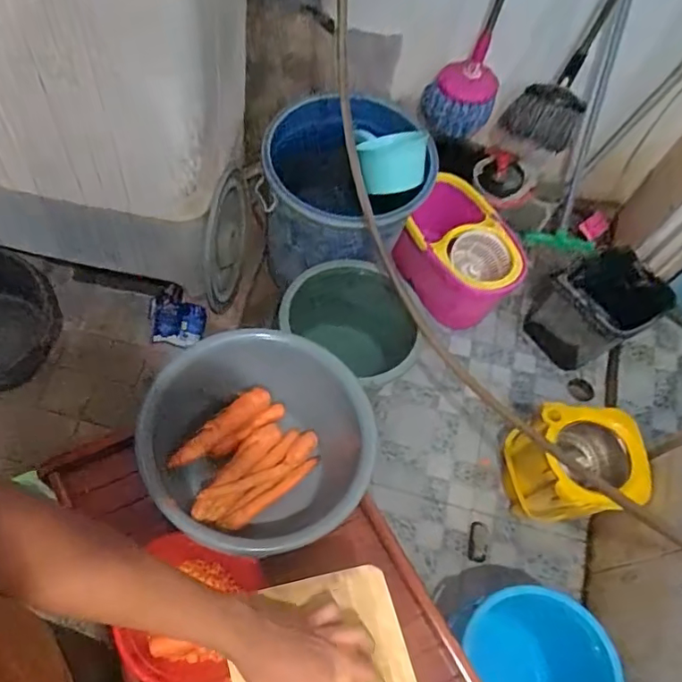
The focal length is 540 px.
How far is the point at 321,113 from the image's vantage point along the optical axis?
5.002ft

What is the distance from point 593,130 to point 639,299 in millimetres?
505

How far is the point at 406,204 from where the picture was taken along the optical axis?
145.9cm

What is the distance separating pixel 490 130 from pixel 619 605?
132.2 centimetres

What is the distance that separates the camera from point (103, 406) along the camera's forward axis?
148.3cm

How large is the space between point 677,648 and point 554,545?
39.6 cm

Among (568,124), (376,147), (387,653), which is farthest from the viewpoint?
(568,124)

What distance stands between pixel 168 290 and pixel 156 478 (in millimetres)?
1014

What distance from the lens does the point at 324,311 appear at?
4.940 feet

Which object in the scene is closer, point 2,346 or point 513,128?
point 2,346

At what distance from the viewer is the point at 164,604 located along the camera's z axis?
1.246 ft

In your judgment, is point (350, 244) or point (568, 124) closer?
point (350, 244)

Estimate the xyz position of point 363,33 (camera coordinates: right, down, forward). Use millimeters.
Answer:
(36, -848, 1762)

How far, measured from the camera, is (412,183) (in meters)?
1.47

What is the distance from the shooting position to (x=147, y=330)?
1.55m

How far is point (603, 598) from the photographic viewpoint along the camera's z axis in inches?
50.57

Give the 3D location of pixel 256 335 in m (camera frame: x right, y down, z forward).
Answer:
(-0.124, -0.002, 0.764)

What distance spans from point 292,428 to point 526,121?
4.197 feet

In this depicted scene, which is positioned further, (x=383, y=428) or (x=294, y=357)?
(x=383, y=428)

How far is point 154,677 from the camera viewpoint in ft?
1.94

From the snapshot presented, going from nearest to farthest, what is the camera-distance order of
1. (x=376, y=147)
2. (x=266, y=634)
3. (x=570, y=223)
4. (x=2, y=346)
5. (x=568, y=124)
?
(x=266, y=634), (x=2, y=346), (x=376, y=147), (x=568, y=124), (x=570, y=223)

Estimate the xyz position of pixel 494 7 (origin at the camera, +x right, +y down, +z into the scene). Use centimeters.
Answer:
(37.8, -85.2, 170.8)

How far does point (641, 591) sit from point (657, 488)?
9.09 inches
